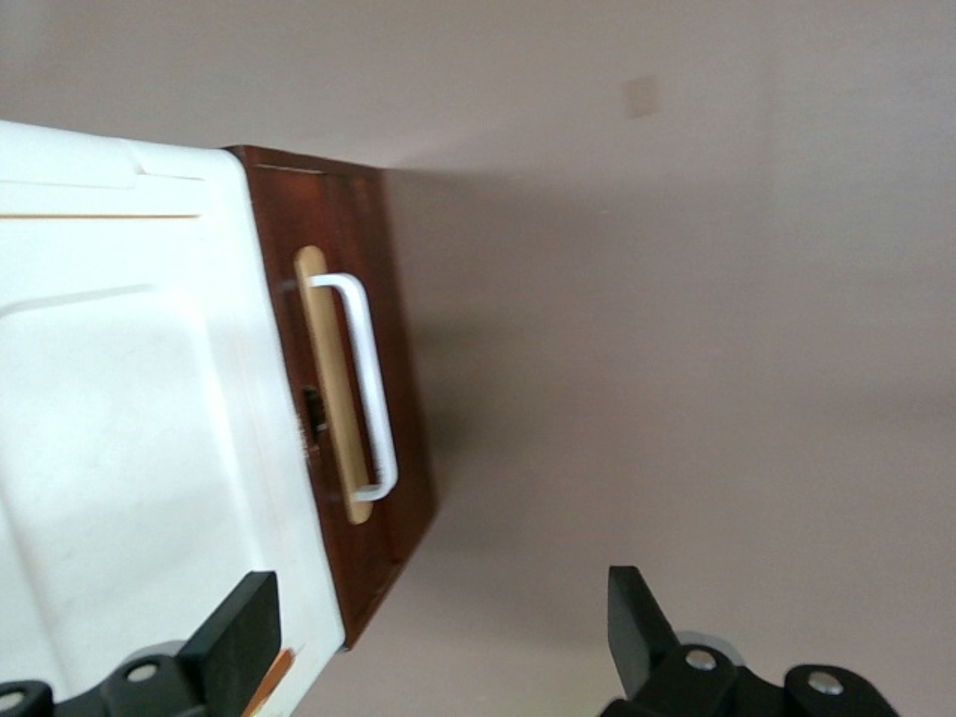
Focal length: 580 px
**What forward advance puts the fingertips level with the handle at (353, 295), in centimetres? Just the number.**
27

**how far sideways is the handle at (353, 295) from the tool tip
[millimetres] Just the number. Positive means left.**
80

